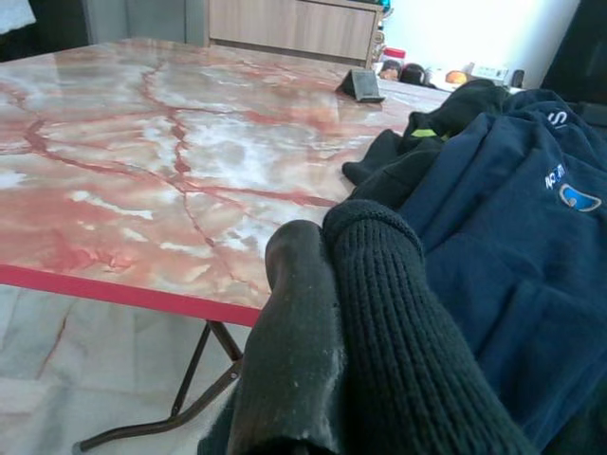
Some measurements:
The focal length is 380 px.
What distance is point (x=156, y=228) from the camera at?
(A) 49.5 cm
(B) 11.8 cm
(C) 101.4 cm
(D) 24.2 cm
D
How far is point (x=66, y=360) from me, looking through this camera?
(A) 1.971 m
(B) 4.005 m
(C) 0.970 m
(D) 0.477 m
C
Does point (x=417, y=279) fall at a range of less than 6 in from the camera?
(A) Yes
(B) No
A
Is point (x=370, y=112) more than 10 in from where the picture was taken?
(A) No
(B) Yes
B
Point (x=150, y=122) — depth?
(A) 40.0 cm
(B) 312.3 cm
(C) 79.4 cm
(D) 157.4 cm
A
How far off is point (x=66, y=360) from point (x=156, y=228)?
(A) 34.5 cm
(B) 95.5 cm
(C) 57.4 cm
B
